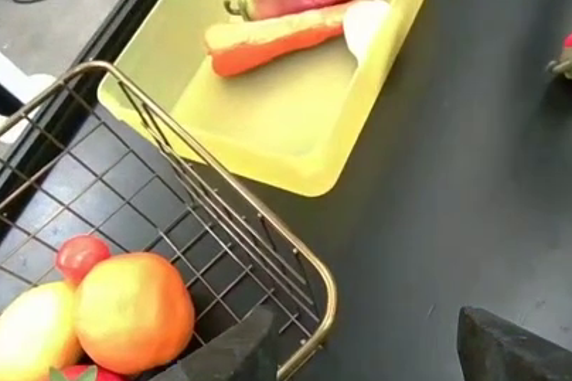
To face the lemon near column 27, row 337 head-on, the arm should shift in its camera frame down.
To reach the lemon near column 27, row 337, the hand has to go left.
With respect to the gripper tips, the lateral displacement of the orange fruit near column 133, row 310 is 12.4 cm to the left.
Moving straight along its axis, the tool tip reaches the level of the lemon near column 27, row 337 after 15.1 cm.
The fingertips would come level with the orange fruit near column 133, row 310 after a forward move of 14.0 cm.
